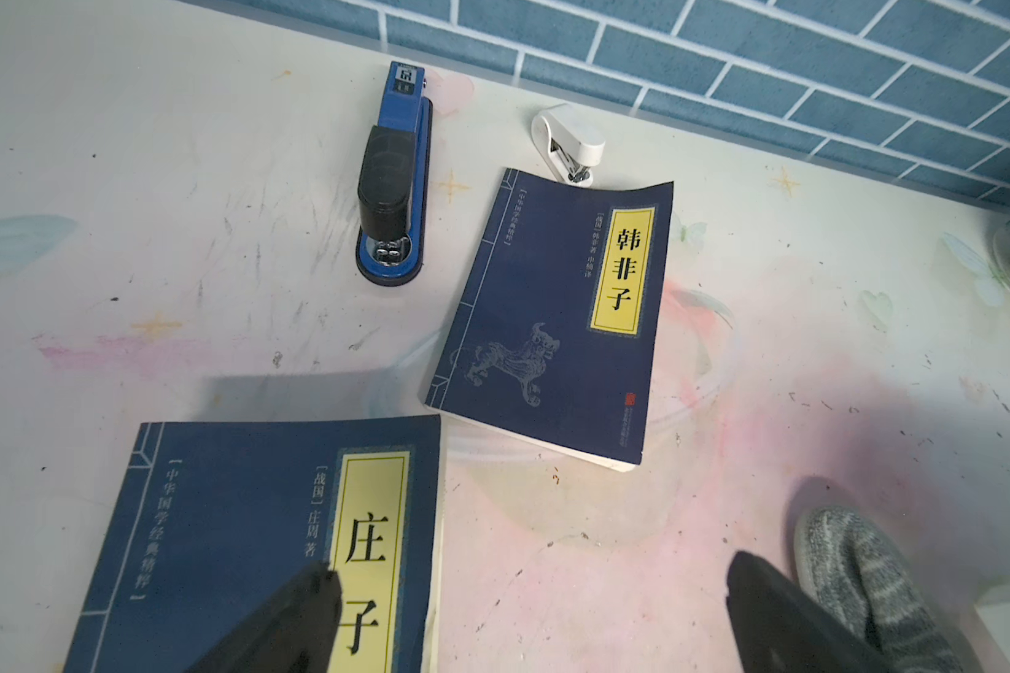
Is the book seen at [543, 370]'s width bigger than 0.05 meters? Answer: Yes
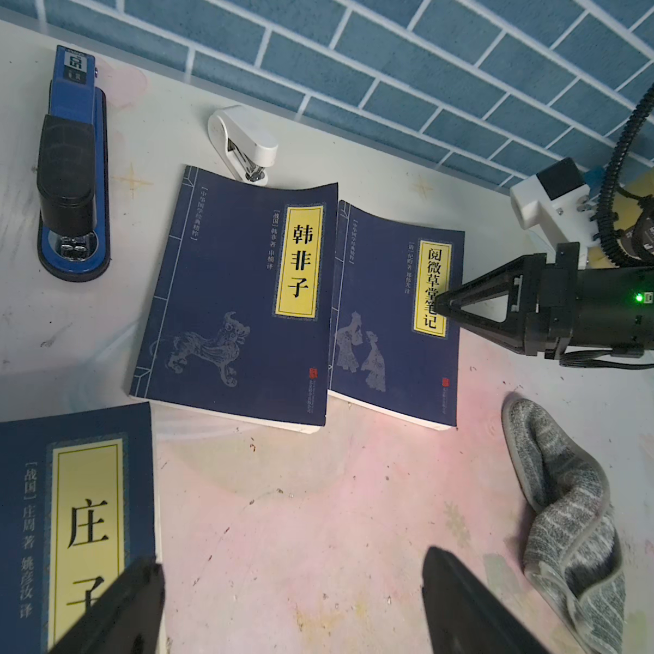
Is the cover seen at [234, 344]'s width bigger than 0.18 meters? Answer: No
